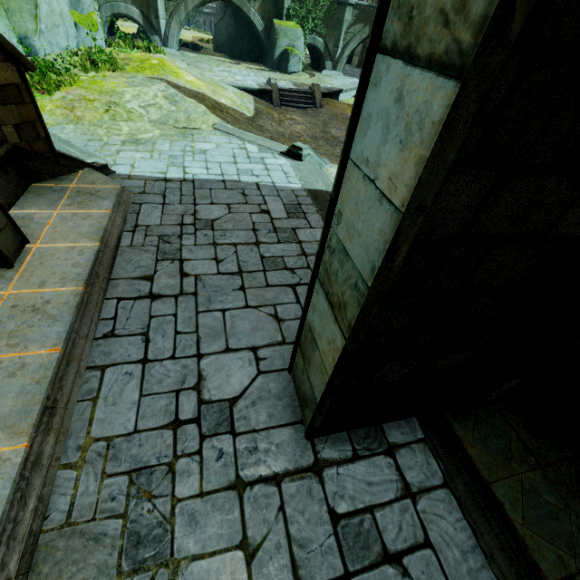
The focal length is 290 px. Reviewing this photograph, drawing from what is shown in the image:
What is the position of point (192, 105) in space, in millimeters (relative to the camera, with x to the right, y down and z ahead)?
(-4081, -7726, 12148)

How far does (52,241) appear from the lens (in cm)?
501

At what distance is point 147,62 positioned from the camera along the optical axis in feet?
45.9

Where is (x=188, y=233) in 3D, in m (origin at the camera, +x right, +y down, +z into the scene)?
(-2.16, -1.21, 6.21)

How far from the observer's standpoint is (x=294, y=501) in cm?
307

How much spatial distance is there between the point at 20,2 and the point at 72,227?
41.8 feet

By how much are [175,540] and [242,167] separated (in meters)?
8.88

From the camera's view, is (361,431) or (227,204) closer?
(361,431)

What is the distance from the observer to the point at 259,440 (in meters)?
3.45

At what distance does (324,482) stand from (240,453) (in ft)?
3.27

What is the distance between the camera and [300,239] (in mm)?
6609

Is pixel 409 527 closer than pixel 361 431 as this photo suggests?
Yes

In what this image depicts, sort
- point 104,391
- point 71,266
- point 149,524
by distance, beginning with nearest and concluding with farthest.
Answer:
point 149,524
point 104,391
point 71,266

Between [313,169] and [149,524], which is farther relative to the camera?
[313,169]

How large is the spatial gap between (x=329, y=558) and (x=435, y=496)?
1.39 metres

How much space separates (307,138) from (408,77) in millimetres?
15615

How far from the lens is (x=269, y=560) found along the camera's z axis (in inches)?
107

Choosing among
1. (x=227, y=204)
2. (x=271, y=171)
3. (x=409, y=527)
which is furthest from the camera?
(x=271, y=171)

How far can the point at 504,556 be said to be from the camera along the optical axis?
2.91 m

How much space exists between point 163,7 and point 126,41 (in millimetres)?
9605

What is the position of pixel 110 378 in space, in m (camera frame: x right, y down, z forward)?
(-2.32, 1.14, 3.74)

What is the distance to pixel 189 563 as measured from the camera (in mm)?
2629

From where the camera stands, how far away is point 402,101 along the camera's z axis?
1480 millimetres
